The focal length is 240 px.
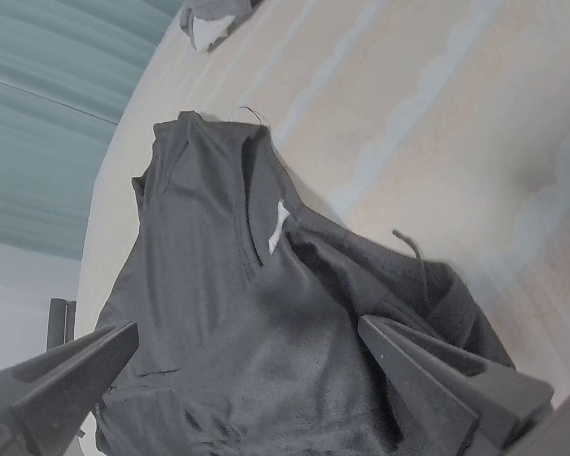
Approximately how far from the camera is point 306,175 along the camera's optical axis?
0.504 feet

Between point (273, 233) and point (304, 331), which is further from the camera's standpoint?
point (273, 233)

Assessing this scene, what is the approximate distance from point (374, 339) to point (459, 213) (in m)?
0.061

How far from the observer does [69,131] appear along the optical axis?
3.854 ft

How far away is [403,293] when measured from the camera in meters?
0.097

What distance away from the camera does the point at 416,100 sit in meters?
0.111

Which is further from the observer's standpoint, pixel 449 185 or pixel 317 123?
pixel 317 123

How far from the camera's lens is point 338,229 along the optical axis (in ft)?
0.409

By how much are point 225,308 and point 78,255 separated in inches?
113.42

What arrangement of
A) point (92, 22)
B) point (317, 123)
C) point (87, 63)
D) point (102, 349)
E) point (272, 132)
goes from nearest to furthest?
1. point (102, 349)
2. point (317, 123)
3. point (272, 132)
4. point (92, 22)
5. point (87, 63)

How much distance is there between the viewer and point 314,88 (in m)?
0.161

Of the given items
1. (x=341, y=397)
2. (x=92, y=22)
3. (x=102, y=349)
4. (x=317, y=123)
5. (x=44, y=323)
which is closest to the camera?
(x=102, y=349)

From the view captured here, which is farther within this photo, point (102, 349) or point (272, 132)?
point (272, 132)

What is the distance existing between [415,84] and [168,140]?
1.036 feet

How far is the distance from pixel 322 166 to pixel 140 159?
46.7 cm

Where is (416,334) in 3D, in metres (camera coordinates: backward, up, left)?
(-0.077, -0.036, -0.045)

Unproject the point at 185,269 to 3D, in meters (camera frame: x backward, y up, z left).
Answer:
(-0.219, -0.041, 0.093)

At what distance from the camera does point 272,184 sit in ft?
0.540

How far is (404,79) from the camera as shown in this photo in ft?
0.383

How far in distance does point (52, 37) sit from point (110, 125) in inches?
27.33

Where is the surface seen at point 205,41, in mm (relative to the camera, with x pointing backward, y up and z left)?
(-288, 279, 109)

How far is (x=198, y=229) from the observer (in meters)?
0.215

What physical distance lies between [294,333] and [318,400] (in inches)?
1.27
